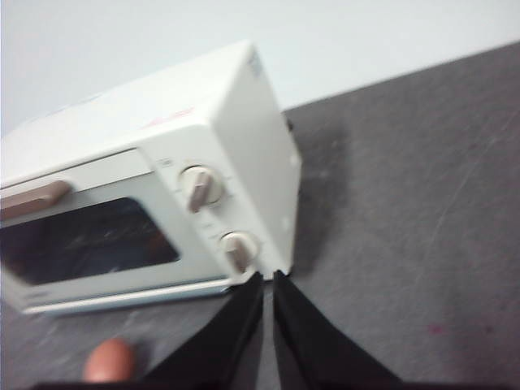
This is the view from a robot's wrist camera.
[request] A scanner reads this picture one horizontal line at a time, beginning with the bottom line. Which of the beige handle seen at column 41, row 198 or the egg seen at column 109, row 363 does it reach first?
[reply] The egg
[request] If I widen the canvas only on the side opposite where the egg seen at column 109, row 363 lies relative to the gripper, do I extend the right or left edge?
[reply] Right
